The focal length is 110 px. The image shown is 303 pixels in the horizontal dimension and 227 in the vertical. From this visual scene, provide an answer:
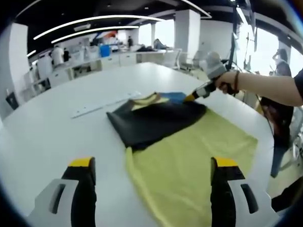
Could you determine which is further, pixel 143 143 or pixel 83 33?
pixel 83 33

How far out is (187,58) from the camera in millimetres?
3327

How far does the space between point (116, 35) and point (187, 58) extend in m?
4.250

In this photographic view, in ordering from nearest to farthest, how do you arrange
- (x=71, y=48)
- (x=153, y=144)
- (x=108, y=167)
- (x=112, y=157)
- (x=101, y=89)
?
(x=108, y=167)
(x=112, y=157)
(x=153, y=144)
(x=101, y=89)
(x=71, y=48)

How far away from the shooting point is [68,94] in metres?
0.477

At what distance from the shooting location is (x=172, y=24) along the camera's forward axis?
11.882 ft

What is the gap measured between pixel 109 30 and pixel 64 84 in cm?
608.6

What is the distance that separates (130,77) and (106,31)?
6238 mm

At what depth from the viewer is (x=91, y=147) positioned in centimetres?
22.8

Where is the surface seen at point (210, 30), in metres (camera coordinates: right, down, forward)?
(2.366, -3.342, 2.875)

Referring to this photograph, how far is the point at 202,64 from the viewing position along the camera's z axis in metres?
0.284

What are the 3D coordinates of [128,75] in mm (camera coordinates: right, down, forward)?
(-152, -246, 663)

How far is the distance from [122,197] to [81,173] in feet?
0.423

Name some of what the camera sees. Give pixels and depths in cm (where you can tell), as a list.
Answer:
- template sheet [105, 101]: 40.0 cm
- garment [189, 156]: 21.5 cm
- white table [46, 131]

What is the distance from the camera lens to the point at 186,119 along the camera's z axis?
12.17 inches

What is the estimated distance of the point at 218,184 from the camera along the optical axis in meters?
0.062

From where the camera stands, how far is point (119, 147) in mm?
235

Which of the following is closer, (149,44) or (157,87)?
(157,87)
